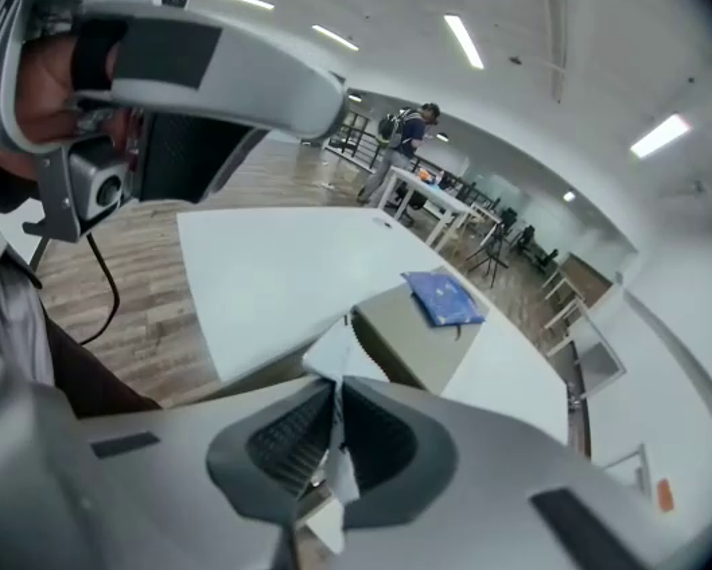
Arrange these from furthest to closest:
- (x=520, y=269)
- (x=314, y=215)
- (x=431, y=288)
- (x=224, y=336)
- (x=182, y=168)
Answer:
(x=520, y=269), (x=314, y=215), (x=431, y=288), (x=224, y=336), (x=182, y=168)

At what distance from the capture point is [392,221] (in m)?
0.625

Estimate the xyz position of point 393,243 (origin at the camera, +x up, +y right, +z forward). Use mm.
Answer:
(103, 96, 506)

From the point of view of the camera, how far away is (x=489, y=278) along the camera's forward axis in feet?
9.687

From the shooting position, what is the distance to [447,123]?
4.253m

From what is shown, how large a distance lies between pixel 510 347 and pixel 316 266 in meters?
0.457

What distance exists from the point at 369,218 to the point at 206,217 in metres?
0.412

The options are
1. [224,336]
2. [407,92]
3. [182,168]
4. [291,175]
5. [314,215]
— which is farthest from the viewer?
[407,92]

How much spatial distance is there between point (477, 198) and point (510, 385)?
5796 millimetres

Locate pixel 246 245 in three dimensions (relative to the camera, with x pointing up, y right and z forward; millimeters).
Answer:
(62, -172, 291)

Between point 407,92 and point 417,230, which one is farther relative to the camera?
point 407,92

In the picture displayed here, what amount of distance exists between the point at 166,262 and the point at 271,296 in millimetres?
1277

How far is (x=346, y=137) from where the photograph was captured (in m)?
5.042

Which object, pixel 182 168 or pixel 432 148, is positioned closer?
pixel 182 168

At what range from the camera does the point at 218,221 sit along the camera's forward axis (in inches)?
11.88

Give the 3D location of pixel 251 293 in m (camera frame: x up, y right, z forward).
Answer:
(-0.012, -0.130, 0.234)

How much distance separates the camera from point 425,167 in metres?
4.514

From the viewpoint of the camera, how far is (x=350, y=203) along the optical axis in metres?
2.870

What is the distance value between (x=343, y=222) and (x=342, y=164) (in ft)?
16.359

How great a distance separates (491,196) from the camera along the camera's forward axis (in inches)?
181.70

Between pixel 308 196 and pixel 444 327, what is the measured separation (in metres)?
2.647

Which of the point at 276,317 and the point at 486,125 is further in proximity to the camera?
the point at 486,125

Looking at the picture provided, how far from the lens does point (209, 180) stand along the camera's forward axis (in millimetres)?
81
